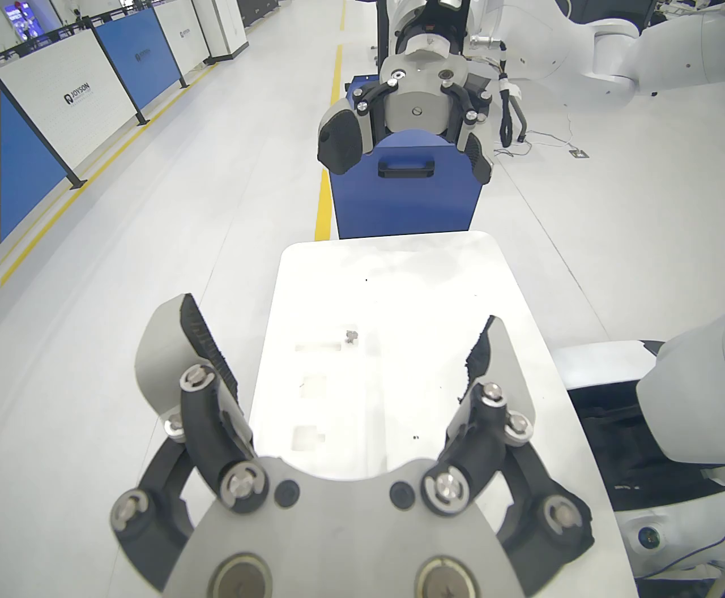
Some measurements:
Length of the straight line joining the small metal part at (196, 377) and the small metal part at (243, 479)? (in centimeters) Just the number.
4
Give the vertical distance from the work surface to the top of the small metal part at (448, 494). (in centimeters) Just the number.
45
